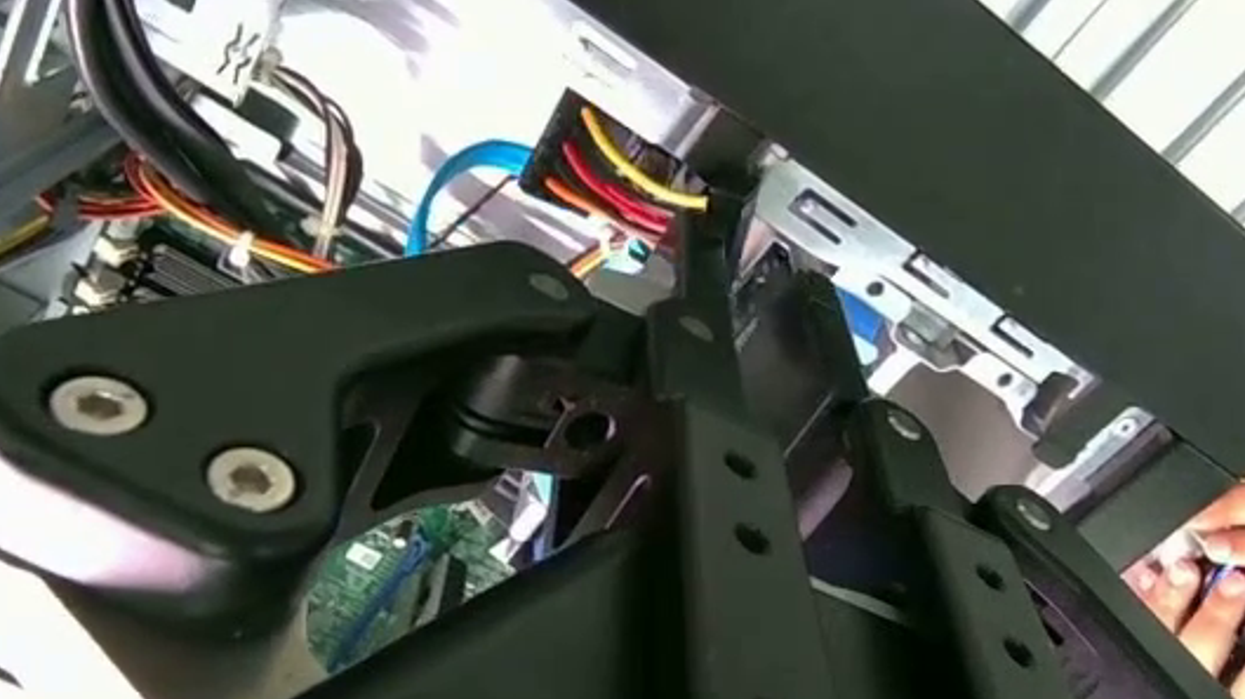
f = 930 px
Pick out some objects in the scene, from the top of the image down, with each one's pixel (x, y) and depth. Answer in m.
red and yellow cable: [149, 184], 0.240 m
blue cable: [417, 549], 0.391 m
green circuit board: [370, 591], 0.419 m

